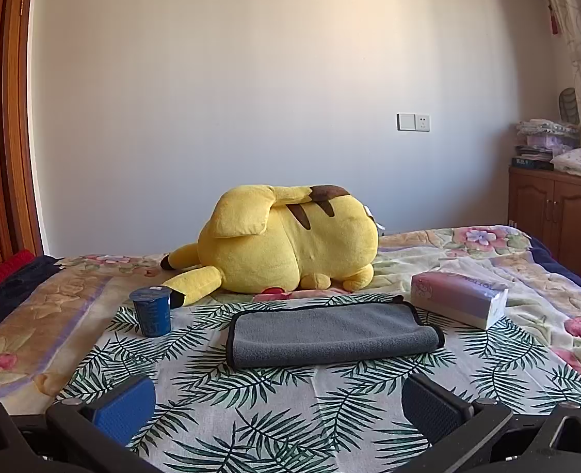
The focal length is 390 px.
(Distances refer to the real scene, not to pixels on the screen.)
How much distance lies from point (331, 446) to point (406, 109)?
1758 mm

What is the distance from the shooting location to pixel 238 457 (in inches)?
12.17

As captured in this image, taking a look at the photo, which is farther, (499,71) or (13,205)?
(499,71)

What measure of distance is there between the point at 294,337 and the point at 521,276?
64.5 centimetres

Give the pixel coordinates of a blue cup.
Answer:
(151, 310)

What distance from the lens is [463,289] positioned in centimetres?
56.9

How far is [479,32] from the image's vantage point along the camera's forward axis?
1.70 meters

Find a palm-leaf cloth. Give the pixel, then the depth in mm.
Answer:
[278, 427], 353 mm

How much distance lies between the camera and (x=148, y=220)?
71.02 inches

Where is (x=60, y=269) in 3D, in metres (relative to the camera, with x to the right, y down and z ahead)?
(-0.590, 0.067, 0.857)

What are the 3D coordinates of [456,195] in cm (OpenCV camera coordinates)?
(86.7, -23.5, 187.7)

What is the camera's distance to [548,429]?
6.8cm

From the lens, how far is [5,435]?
6.1cm

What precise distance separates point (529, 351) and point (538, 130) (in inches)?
62.60

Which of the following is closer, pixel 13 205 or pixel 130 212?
pixel 13 205

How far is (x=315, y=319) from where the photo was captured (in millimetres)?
587

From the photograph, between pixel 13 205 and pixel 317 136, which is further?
pixel 317 136

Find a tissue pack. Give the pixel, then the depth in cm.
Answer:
(458, 298), 57.3 cm

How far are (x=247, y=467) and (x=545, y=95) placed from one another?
2.37 m

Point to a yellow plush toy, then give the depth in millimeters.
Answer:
(288, 254), 786 millimeters

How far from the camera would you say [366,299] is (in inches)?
27.13
